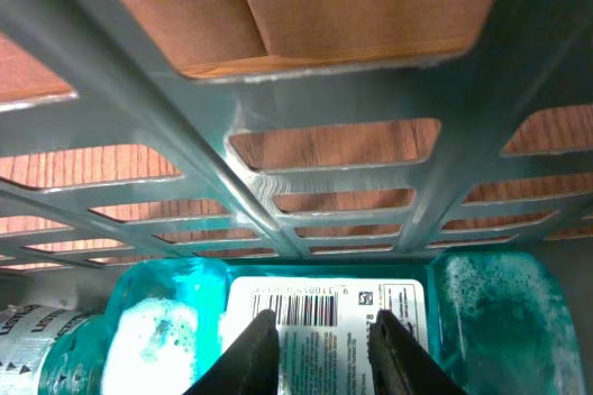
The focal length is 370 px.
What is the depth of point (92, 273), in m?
0.136
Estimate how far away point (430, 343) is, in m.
0.104
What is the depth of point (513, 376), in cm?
9.5
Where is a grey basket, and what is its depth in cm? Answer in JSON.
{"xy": [333, 101], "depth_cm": 4.5}
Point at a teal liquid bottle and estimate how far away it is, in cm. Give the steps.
Pixel: (490, 325)
Edge pixels: (441, 329), (573, 326)
Size in pixels = sqrt((573 - 441)^2 + (329 - 326)^2) = 132 px
Physical size: about 3.6 cm
Depth = focal length * physical size / size in pixels = 370 * 3.6 / 132 = 10.1 cm
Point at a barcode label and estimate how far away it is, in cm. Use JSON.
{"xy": [327, 305], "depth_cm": 10.6}
